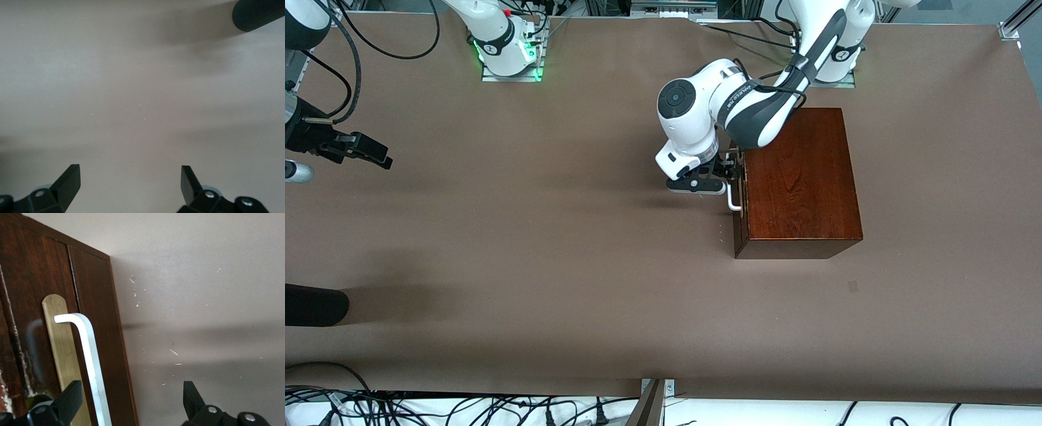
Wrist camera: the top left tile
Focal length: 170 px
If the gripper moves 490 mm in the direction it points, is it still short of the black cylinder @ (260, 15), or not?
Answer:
no
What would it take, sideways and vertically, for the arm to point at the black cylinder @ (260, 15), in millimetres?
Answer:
right 271 mm / up 235 mm
